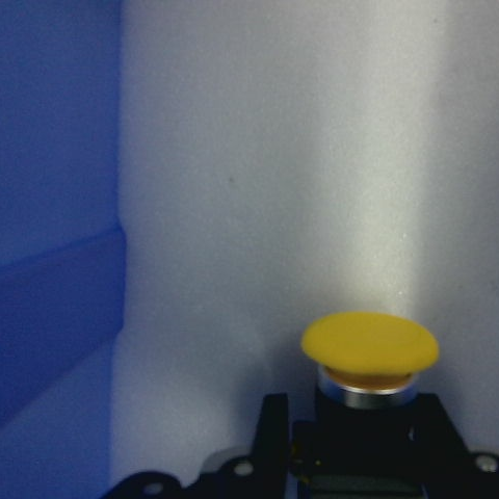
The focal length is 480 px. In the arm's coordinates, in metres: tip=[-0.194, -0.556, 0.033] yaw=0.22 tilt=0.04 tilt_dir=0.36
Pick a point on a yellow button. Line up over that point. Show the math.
Yellow button: at (362, 343)
Spot straight below the gripper: (351, 427)
Error right in the image ≈ 0.002 m
Error up in the image ≈ 0.032 m
Image right, in the arm's axes = (cos(yaw), sin(yaw)) = (cos(0.22), sin(0.22)) = (0.976, 0.218)
Image up, in the arm's axes = (-sin(yaw), cos(yaw)) = (-0.218, 0.976)
Move = error right * image right + error up * image up = 0.002 * (0.976, 0.218) + 0.032 * (-0.218, 0.976) = (-0.005, 0.032) m
Goal = tip + move = (-0.194, -0.556) + (-0.005, 0.032) = (-0.199, -0.524) m
Length of the move = sqrt((-0.005)^2 + 0.032^2) = 0.032 m
Lined up already (within 0.02 m)? 0.032 >= 0.02, so no
